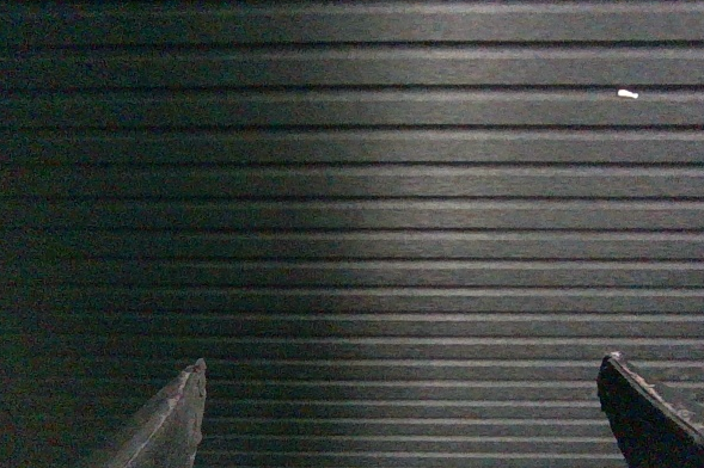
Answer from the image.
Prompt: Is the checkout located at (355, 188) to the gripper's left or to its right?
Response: left

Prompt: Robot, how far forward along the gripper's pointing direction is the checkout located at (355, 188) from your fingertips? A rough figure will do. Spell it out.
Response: twenty-two centimetres

